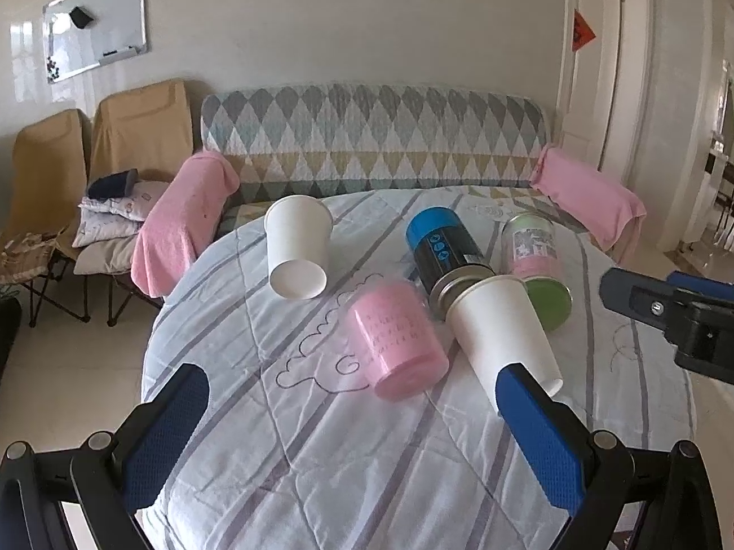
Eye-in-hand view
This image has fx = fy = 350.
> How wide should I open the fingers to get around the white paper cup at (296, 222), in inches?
About 2.2 in.
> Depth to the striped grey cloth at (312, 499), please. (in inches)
Close to 6.6 in.
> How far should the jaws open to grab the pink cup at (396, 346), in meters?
Somewhere near 0.056 m.
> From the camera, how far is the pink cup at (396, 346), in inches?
It's roughly 8.3 in from the lens.
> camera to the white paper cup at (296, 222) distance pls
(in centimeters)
Looks like 31.9 cm.
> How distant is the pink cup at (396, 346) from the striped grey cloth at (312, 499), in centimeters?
Just about 10.8 cm.
